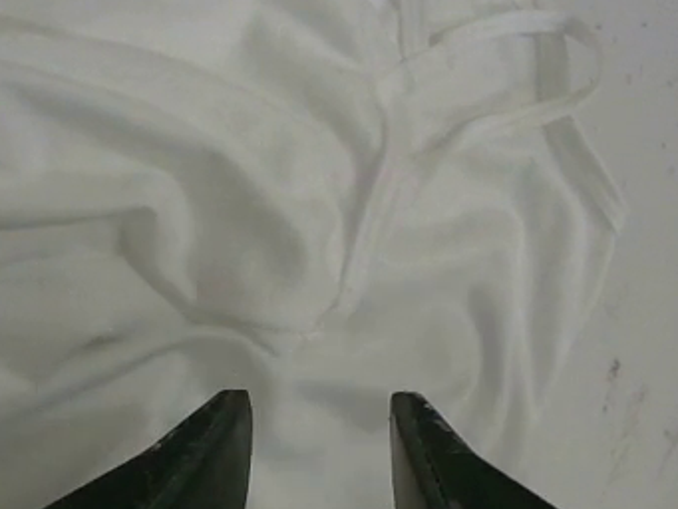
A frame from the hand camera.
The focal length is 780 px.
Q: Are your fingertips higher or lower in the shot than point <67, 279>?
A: In the shot, the fingertips appear lower than point <67, 279>.
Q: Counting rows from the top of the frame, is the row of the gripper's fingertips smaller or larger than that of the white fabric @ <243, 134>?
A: The row number is larger for the gripper's fingertips.
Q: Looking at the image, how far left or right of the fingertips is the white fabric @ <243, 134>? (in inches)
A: Roughly 0.7 in to the left.
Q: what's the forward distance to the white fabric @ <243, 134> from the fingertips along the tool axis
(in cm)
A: 7.2 cm.
